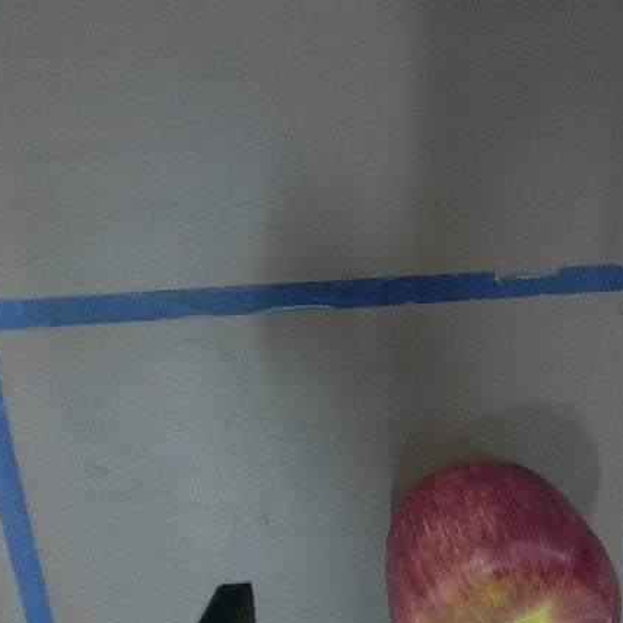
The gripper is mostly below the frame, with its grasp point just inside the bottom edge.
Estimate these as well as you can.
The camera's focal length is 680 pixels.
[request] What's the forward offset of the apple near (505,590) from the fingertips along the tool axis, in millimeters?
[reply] 38mm.
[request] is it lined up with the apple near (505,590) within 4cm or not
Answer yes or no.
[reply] Yes.
